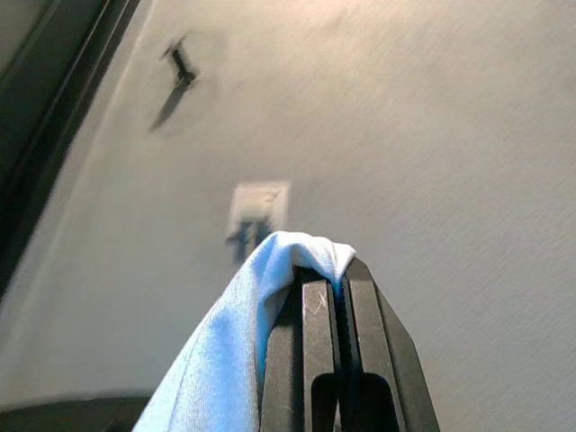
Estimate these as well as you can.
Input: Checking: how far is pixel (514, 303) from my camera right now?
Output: 35.5 centimetres.
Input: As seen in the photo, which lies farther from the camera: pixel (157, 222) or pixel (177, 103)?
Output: Pixel (177, 103).
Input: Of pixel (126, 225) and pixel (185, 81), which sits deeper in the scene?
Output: Pixel (185, 81).
